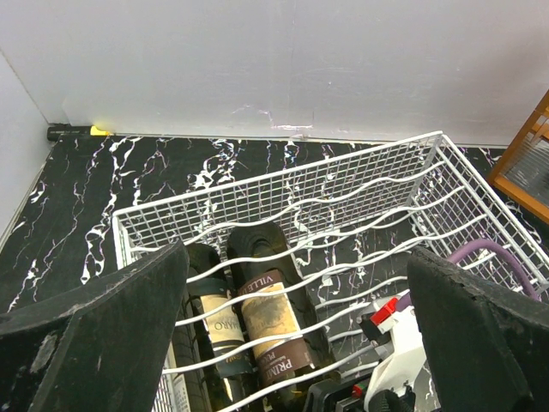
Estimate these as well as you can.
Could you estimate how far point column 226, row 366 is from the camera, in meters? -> 0.338 m
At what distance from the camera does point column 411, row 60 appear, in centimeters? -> 53.6 cm
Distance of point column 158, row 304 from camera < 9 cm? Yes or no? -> No
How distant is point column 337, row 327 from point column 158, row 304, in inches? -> 13.8 in
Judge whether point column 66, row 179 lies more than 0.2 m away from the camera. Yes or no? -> Yes
